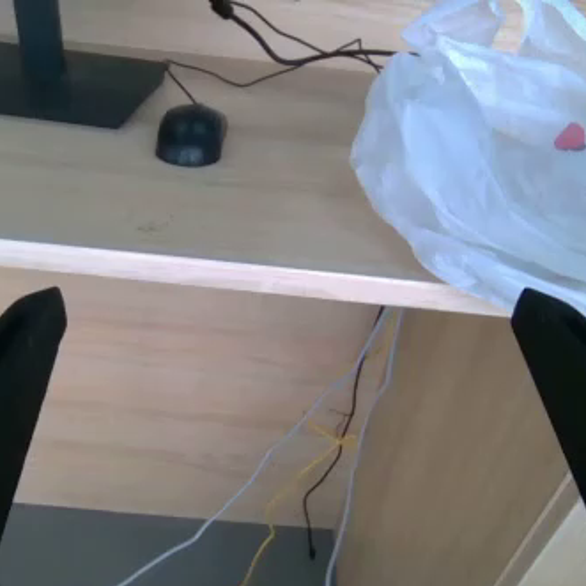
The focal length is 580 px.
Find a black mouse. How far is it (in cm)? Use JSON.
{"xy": [190, 131], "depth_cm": 41.2}
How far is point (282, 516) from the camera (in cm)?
116.1
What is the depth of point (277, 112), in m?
0.530
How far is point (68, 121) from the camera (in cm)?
46.0
